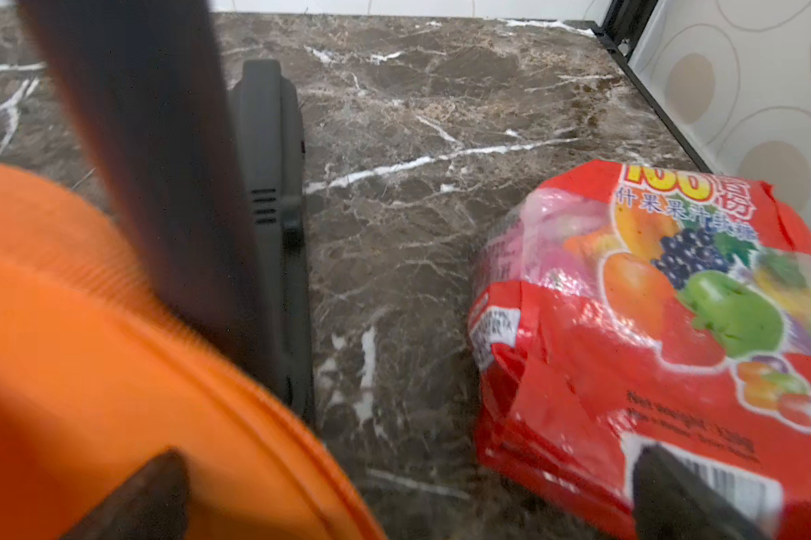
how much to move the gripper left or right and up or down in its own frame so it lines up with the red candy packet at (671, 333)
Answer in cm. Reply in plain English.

Go 9.7 centimeters to the right and 2.7 centimeters down.

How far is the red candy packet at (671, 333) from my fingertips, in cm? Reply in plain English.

Roughly 12.5 centimeters.

